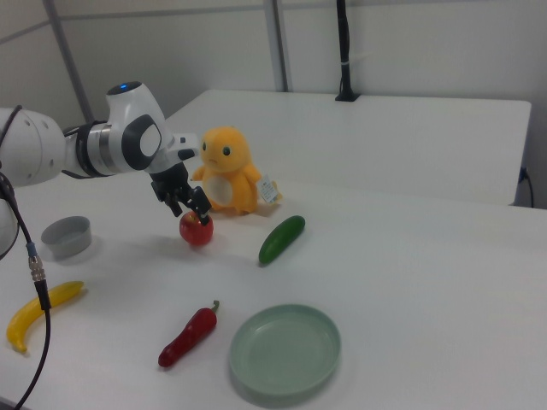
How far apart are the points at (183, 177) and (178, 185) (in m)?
0.02
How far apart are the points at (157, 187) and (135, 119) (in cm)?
19.5
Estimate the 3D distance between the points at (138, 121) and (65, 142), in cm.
21.2
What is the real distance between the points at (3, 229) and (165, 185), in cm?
51.3
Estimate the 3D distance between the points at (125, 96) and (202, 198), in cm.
27.1
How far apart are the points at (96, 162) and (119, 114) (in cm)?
9.7
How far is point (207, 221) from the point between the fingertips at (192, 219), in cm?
5.7
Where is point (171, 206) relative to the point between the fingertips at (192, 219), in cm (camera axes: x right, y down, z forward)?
-4.9, -3.0, 0.0
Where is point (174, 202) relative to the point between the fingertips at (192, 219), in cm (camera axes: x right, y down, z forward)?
-4.3, -3.9, 0.7
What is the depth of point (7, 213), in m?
0.59
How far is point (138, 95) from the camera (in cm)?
96.7
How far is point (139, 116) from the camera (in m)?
0.96
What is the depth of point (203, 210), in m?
1.11
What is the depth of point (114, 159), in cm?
92.8
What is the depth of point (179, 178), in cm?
109.3
